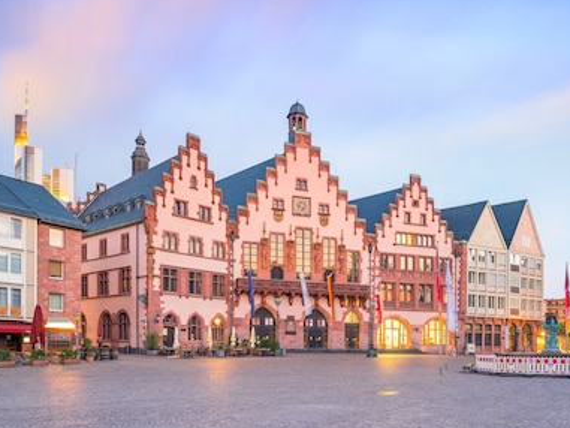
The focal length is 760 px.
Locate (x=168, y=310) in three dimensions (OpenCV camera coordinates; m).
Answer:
(-9.54, 7.90, 62.85)

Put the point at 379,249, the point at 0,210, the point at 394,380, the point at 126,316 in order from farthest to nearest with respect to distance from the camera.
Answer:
1. the point at 379,249
2. the point at 126,316
3. the point at 0,210
4. the point at 394,380

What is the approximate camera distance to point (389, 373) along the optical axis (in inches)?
1400

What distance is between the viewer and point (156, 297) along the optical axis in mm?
61566

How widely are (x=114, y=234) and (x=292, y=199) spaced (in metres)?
16.8

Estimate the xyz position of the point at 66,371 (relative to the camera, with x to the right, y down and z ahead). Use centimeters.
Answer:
(-983, 711, 3478)

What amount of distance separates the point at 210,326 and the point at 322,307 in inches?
479

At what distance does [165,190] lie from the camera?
63.7m

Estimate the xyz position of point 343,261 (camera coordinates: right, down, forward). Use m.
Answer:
(5.70, 4.60, 74.15)

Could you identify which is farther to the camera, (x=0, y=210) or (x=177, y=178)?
(x=177, y=178)

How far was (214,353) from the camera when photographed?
57.6 meters

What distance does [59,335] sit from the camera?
5729cm

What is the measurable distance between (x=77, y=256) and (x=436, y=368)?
30211 millimetres

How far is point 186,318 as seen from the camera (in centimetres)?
6452

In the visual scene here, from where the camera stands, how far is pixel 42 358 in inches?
1625

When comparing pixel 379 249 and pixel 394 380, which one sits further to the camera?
pixel 379 249

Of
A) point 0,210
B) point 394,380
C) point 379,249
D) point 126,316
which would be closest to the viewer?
point 394,380

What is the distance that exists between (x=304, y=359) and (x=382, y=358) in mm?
10369

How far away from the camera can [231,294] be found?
67880mm

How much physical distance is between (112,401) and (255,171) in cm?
5745

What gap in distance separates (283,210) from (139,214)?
14552 millimetres

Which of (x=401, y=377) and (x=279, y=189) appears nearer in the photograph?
(x=401, y=377)

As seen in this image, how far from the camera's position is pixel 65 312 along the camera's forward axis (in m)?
56.9
